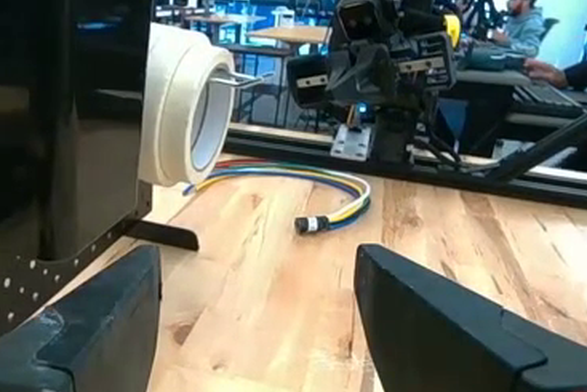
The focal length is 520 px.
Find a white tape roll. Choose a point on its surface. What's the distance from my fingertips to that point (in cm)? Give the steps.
Where the fingertips would meet: at (268, 268), depth ~ 11.0 cm
White tape roll: at (189, 103), depth ~ 34.2 cm
Ahead = object depth - fingertip depth = 34.2 - 11.0 = 23.2 cm
Right of the fingertips ~ -3.0 cm
Down from the fingertips ~ -6.8 cm
Total distance = sqrt(ahead**2 + right**2 + down**2) = sqrt(23.2**2 + (-3.0)**2 + (-6.8)**2) = 24.4 cm
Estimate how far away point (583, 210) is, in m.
0.656
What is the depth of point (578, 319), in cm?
42.9
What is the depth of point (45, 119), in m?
0.201
